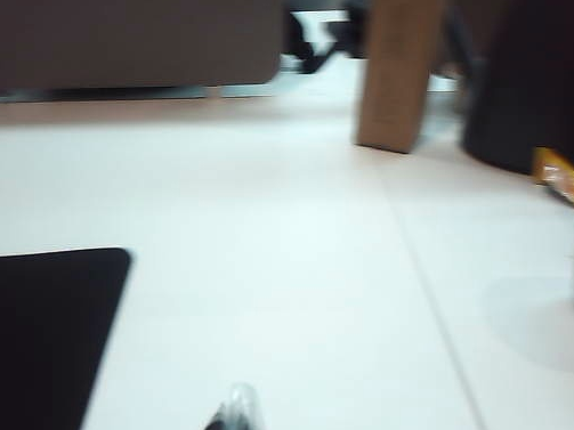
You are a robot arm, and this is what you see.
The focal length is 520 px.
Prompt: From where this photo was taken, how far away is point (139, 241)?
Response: 42 centimeters

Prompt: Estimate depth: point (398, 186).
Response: 50 centimeters

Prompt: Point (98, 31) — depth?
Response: 69 centimeters

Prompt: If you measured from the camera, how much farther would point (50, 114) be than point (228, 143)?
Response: 9 centimeters

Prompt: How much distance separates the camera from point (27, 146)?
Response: 60 centimeters

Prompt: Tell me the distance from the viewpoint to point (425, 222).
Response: 45 centimeters

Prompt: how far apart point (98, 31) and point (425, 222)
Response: 51 centimeters

